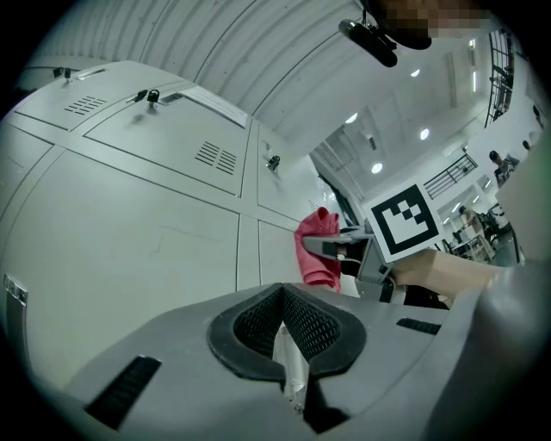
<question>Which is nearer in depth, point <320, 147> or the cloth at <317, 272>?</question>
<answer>the cloth at <317, 272></answer>
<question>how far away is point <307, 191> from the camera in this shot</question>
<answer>It's roughly 40.1 centimetres from the lens.</answer>
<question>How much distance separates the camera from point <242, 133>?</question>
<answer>About 30.6 centimetres from the camera.</answer>
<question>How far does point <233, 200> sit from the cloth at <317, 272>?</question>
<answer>Looks like 16.6 centimetres.</answer>
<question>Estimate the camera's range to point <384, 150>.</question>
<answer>Looks like 350.1 centimetres.</answer>
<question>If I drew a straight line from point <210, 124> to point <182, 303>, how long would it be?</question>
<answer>That's roughly 32.5 centimetres.</answer>
